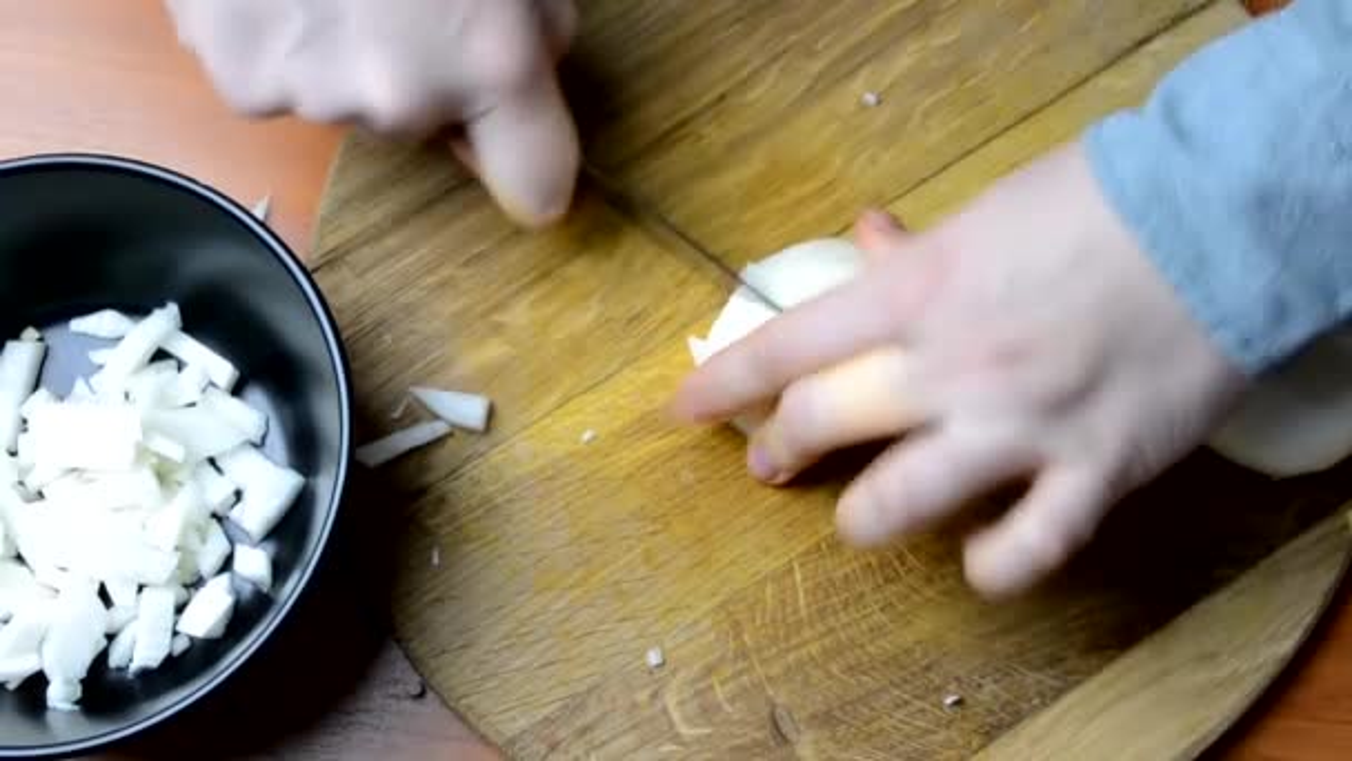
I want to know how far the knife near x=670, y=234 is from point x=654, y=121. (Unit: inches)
1.4
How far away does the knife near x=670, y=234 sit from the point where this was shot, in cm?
73.7
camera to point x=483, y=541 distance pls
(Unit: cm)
72.8
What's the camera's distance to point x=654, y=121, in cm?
74.8
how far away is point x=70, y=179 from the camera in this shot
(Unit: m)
0.720
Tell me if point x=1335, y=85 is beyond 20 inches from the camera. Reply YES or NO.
YES
